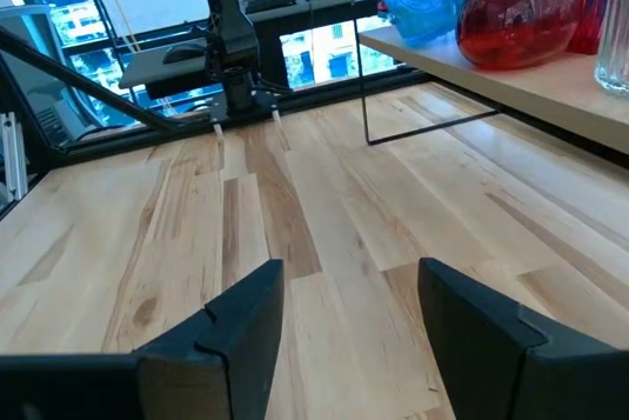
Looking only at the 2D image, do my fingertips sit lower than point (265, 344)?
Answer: No
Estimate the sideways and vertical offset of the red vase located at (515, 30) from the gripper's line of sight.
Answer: Right by 10.0cm, up by 7.5cm
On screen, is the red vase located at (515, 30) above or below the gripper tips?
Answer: Above
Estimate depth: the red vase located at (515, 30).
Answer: 21.3cm
